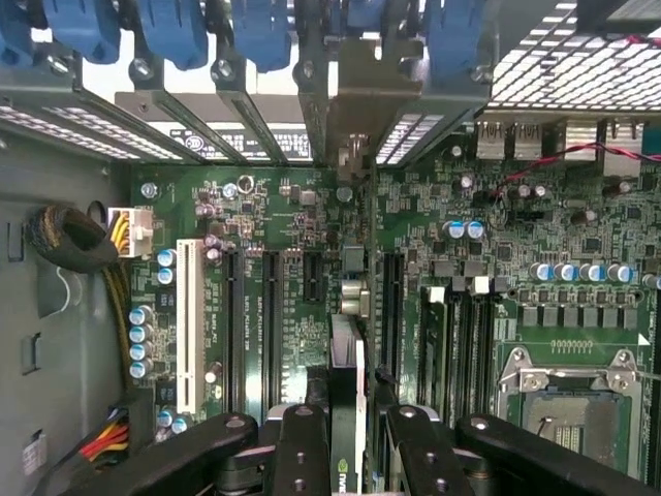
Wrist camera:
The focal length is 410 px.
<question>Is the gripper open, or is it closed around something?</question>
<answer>It is closed around a thin card held upright between its fingers.</answer>
<question>What is the depth value of the green motherboard at x=275, y=221, in centimetres? Tell me briefly.</question>
<answer>The depth is 20.9 centimetres.</answer>
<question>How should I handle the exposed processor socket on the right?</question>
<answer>Avoid touching the contacts inside it, since they are delicate and easily damaged.</answer>
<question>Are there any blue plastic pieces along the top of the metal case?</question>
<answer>Yes, several.</answer>
